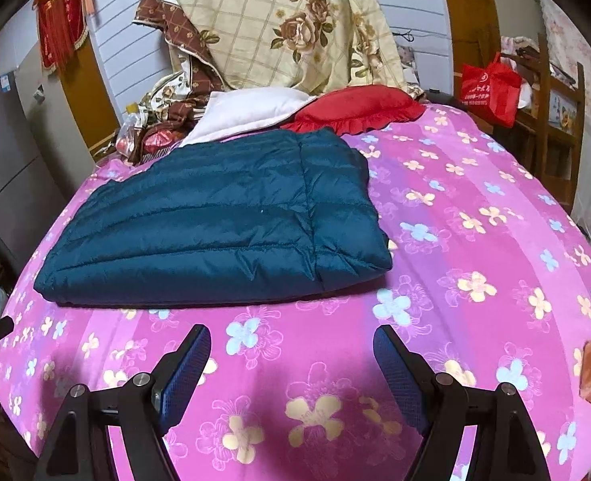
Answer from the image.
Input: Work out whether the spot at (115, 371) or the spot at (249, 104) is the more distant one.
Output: The spot at (249, 104)
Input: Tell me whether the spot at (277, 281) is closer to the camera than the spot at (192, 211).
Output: Yep
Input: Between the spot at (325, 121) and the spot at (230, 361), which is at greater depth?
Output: The spot at (325, 121)
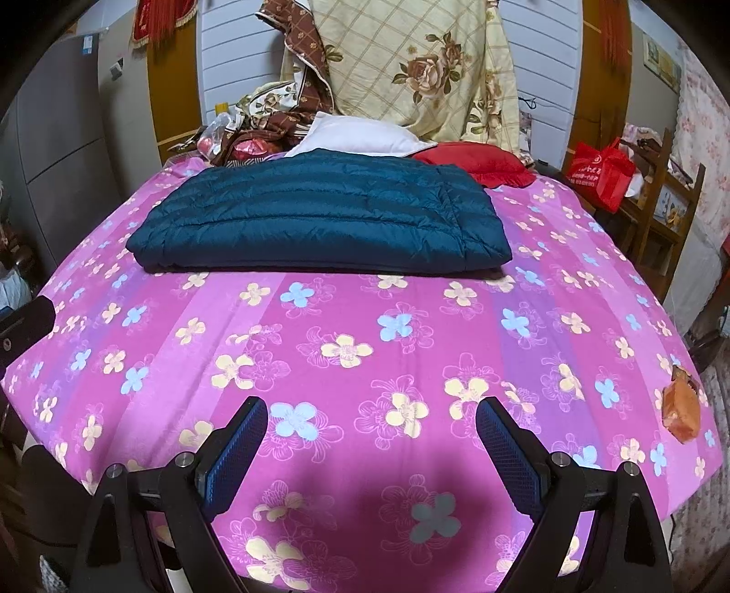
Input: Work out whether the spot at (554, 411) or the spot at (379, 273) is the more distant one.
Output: The spot at (379, 273)
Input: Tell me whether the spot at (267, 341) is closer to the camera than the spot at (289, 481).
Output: Nope
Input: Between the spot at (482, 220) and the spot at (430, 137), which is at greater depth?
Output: The spot at (430, 137)
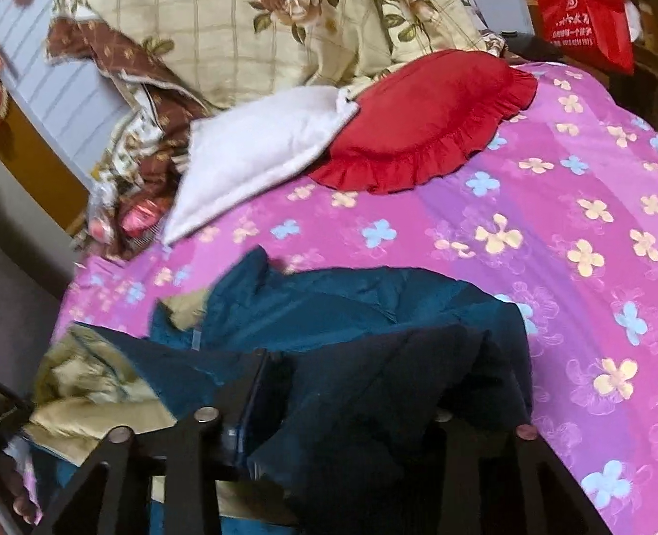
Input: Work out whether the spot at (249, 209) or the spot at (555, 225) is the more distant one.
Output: The spot at (249, 209)
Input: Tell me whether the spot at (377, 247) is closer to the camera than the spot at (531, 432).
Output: Nope
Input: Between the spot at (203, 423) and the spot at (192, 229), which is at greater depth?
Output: The spot at (192, 229)
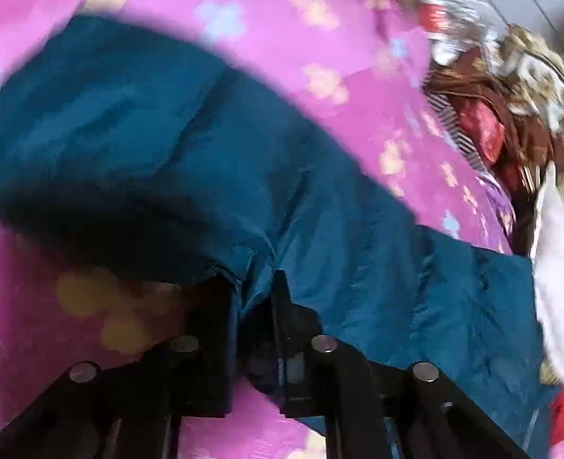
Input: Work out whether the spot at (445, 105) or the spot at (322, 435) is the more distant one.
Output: The spot at (445, 105)
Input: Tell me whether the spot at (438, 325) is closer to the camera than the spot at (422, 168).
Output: Yep
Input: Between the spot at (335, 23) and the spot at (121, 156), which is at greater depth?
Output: The spot at (335, 23)
